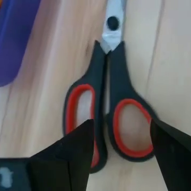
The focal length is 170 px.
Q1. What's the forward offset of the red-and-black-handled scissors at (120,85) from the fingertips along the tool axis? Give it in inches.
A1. ~1.1 inches

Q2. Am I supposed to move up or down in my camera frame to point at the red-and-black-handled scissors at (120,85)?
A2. up

